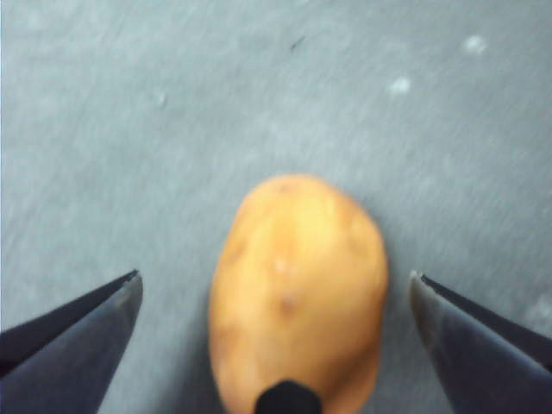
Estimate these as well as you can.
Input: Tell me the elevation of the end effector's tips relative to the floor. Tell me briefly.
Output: The tool tip's height over the floor is 34 millimeters.
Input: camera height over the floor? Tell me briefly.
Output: The lens's height over the floor is 162 millimeters.
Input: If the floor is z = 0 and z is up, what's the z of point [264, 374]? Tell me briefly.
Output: Point [264, 374] is 47 millimeters above the floor.
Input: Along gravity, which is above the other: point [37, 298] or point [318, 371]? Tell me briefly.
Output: Of point [37, 298] and point [318, 371], point [318, 371] is higher.
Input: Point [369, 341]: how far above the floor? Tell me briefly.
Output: Relative to the floor, the height of point [369, 341] is 42 millimeters.
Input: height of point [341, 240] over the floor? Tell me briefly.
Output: Relative to the floor, the height of point [341, 240] is 55 millimeters.
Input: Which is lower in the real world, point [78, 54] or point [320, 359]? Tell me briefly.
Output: The one that's lower is point [78, 54].
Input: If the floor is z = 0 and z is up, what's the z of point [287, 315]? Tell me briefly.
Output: Relative to the floor, the height of point [287, 315] is 52 millimeters.
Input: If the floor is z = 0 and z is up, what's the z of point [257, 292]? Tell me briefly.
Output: Point [257, 292] is 51 millimeters above the floor.
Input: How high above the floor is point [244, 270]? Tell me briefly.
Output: Measured up from the floor, point [244, 270] is at 50 millimeters.
